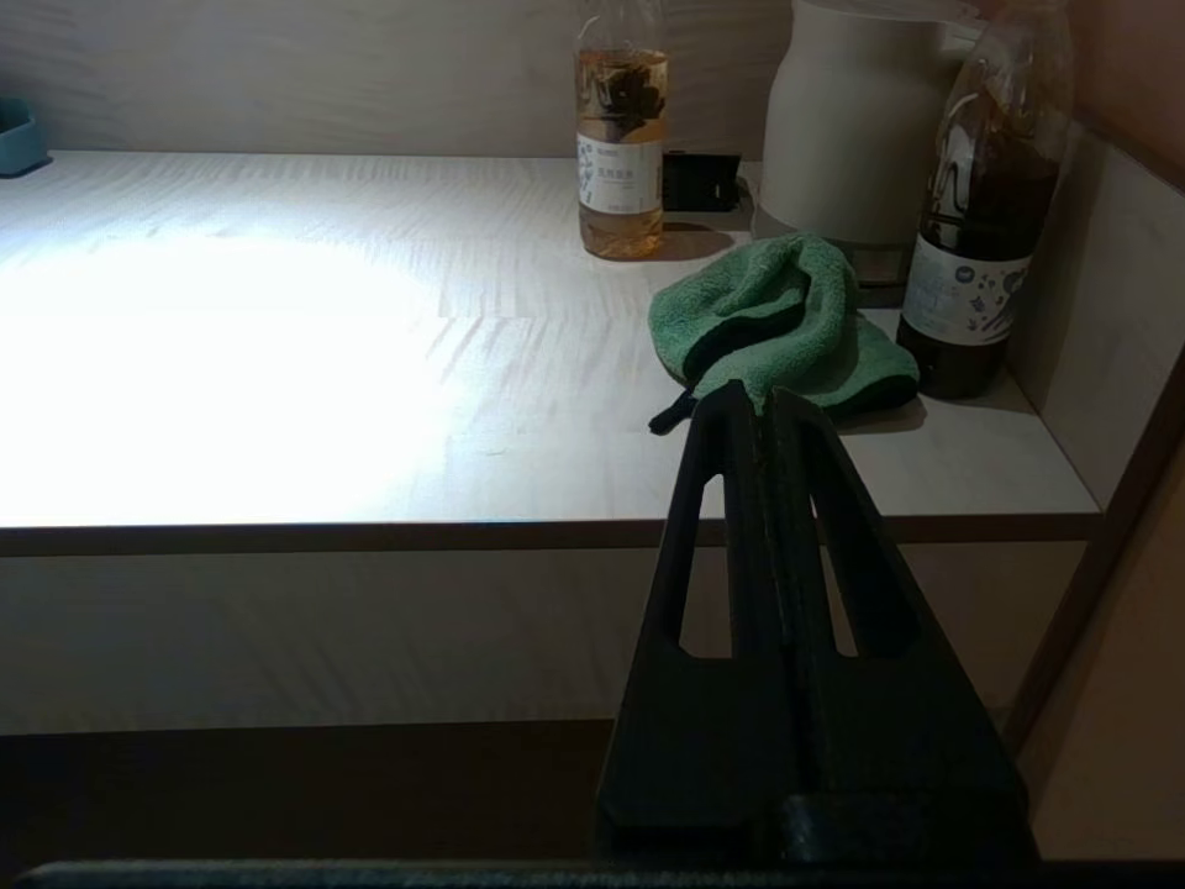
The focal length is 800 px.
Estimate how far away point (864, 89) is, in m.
0.48
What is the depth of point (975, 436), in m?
0.45
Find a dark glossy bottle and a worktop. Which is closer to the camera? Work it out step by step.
Dark glossy bottle: pixel (981, 209), depth ~ 40.6 cm
Worktop: pixel (279, 371), depth ~ 47.5 cm
Compare the depths: 40.6 < 47.5
Closer: dark glossy bottle
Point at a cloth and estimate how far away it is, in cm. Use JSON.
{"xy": [780, 324], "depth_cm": 47.6}
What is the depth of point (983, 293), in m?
0.43
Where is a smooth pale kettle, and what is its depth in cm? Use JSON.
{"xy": [852, 116], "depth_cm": 49.2}
